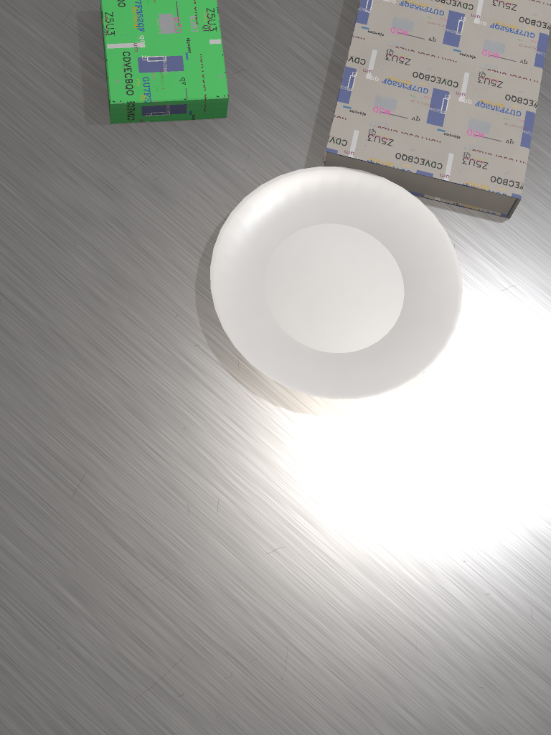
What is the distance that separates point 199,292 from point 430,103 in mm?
195

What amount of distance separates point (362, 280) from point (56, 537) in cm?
24.7

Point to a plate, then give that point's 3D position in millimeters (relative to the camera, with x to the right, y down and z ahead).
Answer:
(336, 283), at (38, -53, 838)

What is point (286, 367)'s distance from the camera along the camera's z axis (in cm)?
80.5

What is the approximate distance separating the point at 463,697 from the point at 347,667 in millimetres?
68

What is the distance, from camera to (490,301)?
849 mm

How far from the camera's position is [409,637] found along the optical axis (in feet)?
2.522

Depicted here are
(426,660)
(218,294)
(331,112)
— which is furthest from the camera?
(331,112)

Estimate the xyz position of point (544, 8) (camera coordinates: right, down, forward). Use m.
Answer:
(0.181, -0.241, 0.898)

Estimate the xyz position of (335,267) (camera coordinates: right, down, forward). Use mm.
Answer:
(38, -63, 841)

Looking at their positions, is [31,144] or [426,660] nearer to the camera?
[426,660]

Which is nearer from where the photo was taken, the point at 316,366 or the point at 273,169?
the point at 316,366

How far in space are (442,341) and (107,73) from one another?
0.891 ft

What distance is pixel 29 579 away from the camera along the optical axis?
29.85 inches

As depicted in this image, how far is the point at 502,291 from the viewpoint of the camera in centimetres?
85.2

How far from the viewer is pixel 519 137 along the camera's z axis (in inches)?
33.87

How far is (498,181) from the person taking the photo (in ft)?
2.780

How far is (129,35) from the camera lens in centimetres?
86.0
